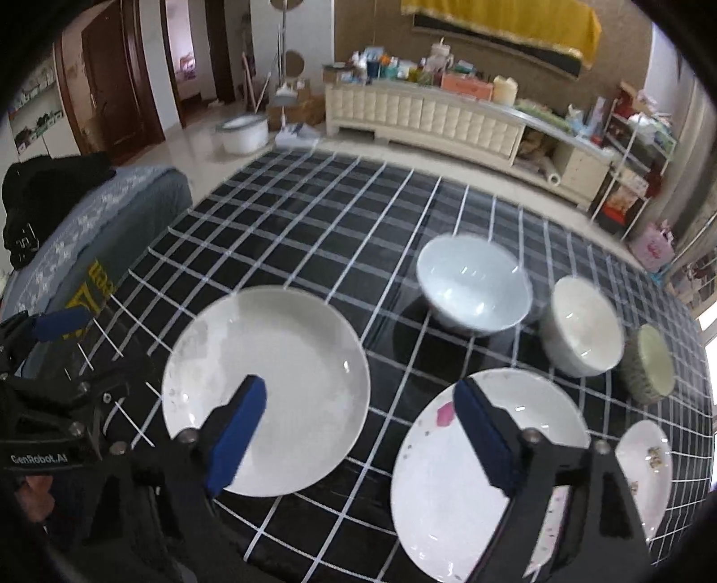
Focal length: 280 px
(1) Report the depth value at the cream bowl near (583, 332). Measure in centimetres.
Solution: 24 cm
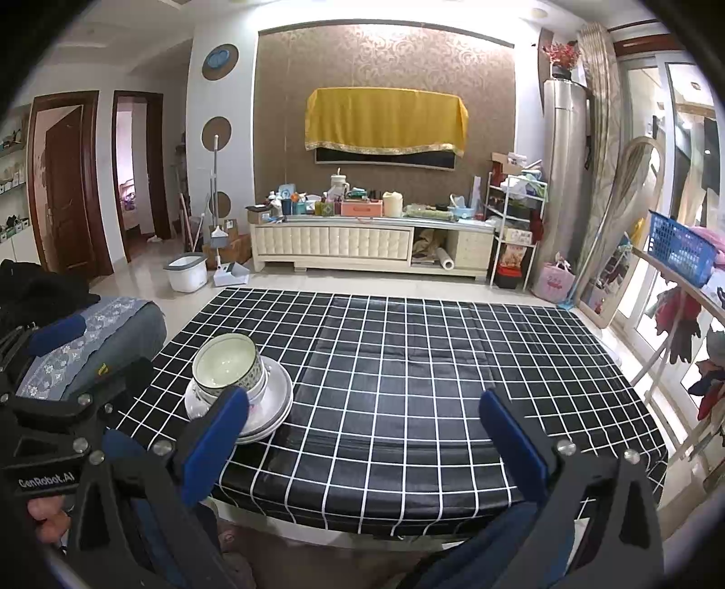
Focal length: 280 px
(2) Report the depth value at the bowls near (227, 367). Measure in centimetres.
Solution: 37 cm
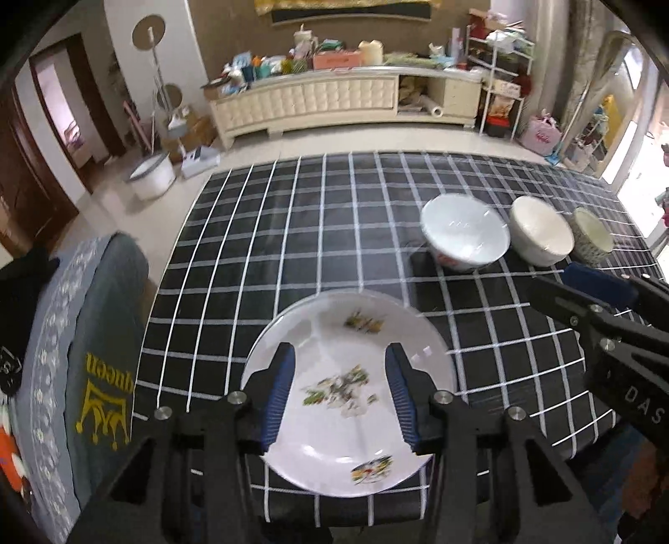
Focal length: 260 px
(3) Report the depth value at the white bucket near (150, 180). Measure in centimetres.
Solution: 111 cm
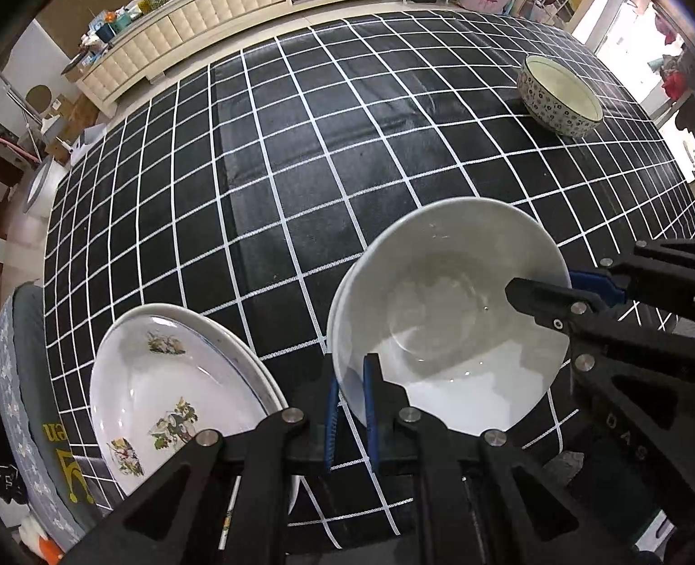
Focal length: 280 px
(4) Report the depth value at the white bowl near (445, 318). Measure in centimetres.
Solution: 14 cm
